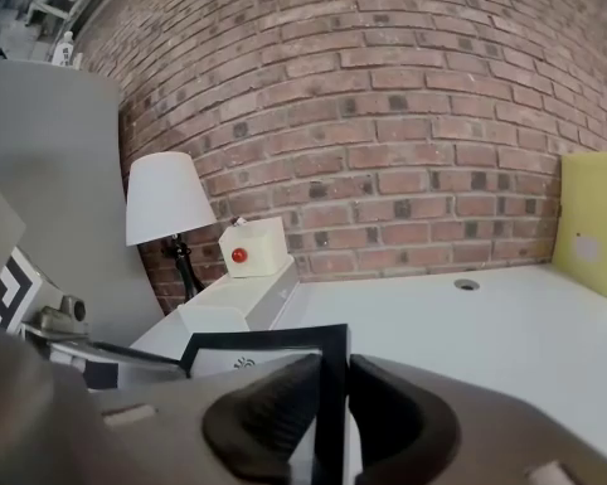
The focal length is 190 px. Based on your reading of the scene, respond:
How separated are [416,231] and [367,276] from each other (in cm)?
16.3

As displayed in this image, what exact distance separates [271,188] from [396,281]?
371mm

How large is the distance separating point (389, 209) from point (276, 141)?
0.30m

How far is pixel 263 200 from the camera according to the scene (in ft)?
1.54

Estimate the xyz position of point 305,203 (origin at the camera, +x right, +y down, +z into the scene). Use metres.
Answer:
(0.003, -0.091, 0.445)

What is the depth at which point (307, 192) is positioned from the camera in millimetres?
436

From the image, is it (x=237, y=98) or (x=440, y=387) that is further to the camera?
(x=237, y=98)

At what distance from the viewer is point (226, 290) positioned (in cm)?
34.5

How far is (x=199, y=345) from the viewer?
0.14 metres

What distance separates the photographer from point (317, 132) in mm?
395

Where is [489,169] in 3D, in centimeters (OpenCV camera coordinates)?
(41.7, -18.6, 30.6)

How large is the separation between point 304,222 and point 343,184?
126 mm

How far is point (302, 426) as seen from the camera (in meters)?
0.07

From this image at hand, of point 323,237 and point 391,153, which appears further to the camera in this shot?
point 323,237

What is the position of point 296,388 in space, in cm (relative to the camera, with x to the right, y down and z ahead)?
(-0.6, 7.0, 7.8)

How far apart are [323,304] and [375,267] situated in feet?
0.54

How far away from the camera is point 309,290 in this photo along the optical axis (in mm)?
448

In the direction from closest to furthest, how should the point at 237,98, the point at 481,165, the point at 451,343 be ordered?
the point at 451,343, the point at 481,165, the point at 237,98

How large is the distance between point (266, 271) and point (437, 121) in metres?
0.49

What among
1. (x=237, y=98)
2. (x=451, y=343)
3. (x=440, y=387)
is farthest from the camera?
(x=237, y=98)

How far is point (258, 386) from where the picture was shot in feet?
0.21

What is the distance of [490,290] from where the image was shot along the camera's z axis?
278mm

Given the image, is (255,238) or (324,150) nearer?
(255,238)
